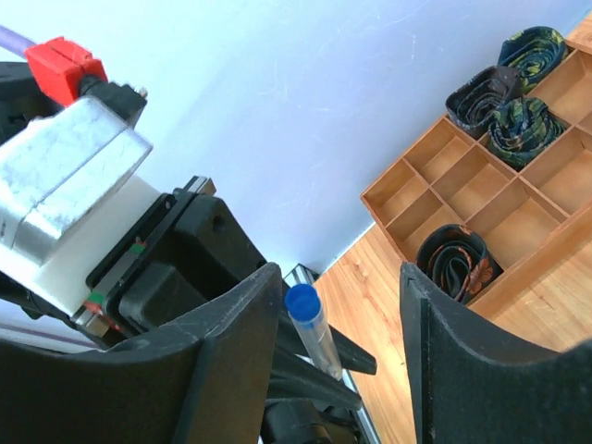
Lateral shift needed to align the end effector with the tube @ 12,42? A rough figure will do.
12 centimeters left
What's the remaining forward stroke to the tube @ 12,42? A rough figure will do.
6 centimeters
